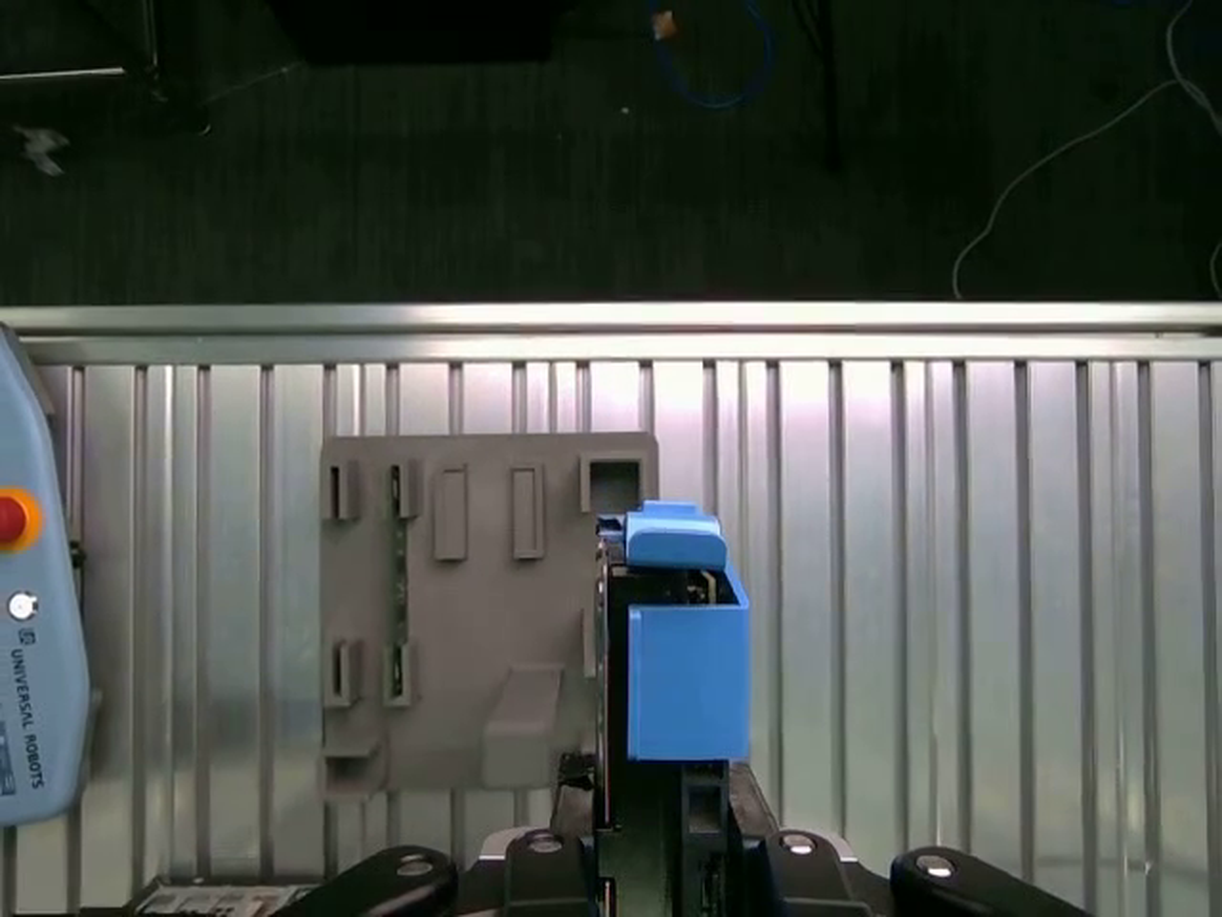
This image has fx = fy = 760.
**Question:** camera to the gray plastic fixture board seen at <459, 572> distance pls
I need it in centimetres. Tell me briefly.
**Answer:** From the lens, the gray plastic fixture board seen at <459, 572> is about 45.8 centimetres away.

